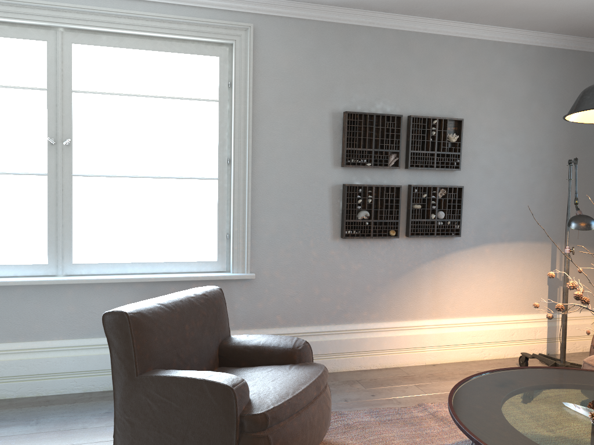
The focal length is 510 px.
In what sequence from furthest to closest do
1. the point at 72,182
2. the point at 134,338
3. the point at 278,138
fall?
the point at 278,138
the point at 72,182
the point at 134,338

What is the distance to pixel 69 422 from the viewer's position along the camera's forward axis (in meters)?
2.99

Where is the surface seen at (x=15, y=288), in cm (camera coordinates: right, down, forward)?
(-183, 45, 335)

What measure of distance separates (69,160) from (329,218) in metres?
1.87

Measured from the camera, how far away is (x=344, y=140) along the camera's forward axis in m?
3.86

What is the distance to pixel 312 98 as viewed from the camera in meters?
3.84

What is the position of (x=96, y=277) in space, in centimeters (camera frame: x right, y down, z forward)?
(-134, 39, 343)

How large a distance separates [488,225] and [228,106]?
2.34 m

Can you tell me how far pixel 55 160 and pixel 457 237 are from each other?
308 cm

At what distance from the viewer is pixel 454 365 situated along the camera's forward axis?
4.15m

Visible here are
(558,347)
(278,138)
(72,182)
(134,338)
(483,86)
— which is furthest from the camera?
(558,347)

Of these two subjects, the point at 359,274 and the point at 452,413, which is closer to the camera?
the point at 452,413

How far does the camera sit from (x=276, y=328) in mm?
3836

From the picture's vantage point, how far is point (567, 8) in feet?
12.3

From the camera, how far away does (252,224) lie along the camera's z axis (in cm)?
376

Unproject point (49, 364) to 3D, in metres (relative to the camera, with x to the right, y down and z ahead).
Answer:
(-1.63, 0.96, 3.38)

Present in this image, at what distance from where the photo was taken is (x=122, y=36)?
11.5 ft

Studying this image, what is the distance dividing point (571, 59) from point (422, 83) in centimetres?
147

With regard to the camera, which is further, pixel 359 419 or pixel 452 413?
pixel 359 419

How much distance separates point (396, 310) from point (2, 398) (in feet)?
9.31

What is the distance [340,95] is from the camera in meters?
3.90

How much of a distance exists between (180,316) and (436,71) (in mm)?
2803

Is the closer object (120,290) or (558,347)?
(120,290)
